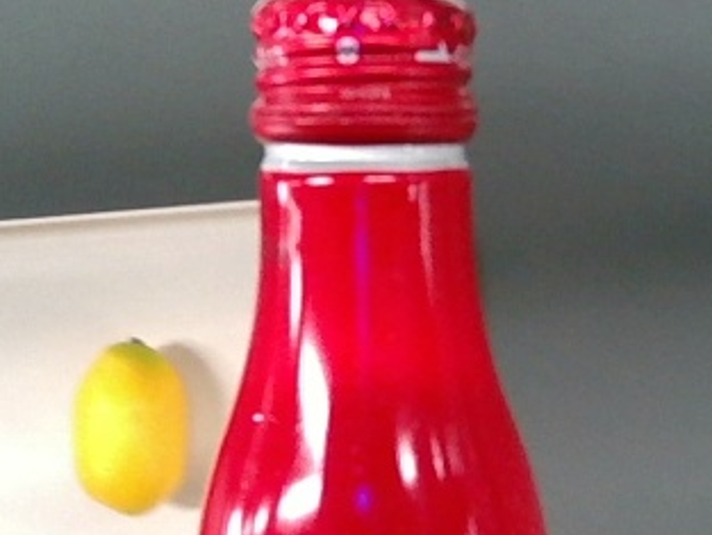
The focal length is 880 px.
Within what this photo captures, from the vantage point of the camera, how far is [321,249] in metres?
0.104

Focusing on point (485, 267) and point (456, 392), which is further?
point (485, 267)

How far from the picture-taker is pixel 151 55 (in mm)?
464

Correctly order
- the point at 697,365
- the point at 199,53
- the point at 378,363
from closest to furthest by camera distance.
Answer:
the point at 378,363
the point at 697,365
the point at 199,53

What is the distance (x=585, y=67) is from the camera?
0.416m

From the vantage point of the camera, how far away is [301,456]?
4.10 inches

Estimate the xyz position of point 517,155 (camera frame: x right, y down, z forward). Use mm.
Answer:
(78, -53, 419)

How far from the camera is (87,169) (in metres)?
0.468

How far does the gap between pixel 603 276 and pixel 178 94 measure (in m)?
0.230

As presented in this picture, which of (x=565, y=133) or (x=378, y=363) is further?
(x=565, y=133)

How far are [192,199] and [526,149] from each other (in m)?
0.168

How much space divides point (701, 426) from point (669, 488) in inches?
1.27

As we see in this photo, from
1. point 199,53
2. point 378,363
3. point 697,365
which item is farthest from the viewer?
point 199,53

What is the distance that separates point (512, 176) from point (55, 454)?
0.889 feet

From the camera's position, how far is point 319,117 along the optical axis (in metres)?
0.103

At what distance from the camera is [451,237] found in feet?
0.351

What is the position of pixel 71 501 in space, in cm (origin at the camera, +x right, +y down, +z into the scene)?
(-14.5, 12.1, 45.3)

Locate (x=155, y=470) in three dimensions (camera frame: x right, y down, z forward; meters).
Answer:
(-0.088, 0.090, 0.389)

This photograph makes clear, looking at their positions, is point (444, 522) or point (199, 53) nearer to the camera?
point (444, 522)

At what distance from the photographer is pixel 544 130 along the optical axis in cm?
41.8

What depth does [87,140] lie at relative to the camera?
1.539ft

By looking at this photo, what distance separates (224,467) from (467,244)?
42 millimetres

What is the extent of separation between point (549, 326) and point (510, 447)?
30.6 centimetres
